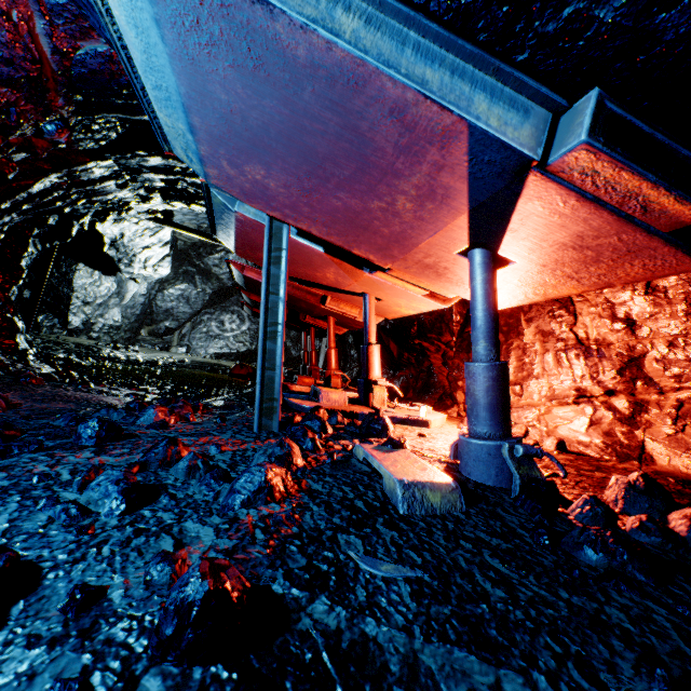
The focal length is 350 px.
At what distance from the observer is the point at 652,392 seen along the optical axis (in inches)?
132

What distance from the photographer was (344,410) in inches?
148

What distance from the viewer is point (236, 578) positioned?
3.10 feet

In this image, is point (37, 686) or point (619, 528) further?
point (619, 528)

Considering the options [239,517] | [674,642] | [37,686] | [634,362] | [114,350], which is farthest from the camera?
[114,350]

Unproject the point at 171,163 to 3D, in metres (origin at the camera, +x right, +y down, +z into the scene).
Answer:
(-2.61, -2.73, 5.18)

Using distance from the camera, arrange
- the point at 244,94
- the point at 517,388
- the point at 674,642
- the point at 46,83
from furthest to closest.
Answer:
1. the point at 517,388
2. the point at 46,83
3. the point at 244,94
4. the point at 674,642

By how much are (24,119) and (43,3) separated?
97 cm

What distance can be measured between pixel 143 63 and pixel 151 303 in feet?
54.8

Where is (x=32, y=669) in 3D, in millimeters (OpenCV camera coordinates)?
(-686, 713, 759)

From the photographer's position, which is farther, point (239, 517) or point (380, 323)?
point (380, 323)

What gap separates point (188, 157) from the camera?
2377 millimetres

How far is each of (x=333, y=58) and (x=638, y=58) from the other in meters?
1.01

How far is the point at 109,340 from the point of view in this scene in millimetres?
14359

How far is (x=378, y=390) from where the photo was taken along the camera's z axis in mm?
4430

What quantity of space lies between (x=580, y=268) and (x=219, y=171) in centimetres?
233

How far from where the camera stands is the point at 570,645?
3.04 feet

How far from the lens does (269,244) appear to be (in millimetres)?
2855

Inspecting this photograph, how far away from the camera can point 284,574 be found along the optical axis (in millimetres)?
1108

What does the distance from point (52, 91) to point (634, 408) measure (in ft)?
20.3

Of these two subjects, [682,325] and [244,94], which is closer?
[244,94]

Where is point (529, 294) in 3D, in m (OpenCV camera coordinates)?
(1.36, -0.38, 2.55)

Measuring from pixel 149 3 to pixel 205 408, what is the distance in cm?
312
